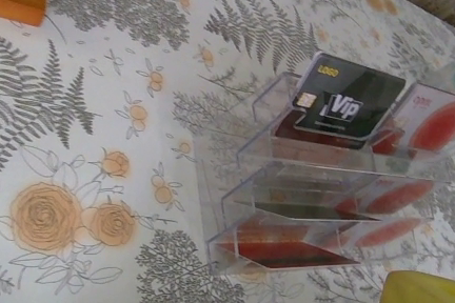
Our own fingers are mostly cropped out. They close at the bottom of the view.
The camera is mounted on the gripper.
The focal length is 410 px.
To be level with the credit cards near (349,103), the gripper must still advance 0.18 m.
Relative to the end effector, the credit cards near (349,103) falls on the right.
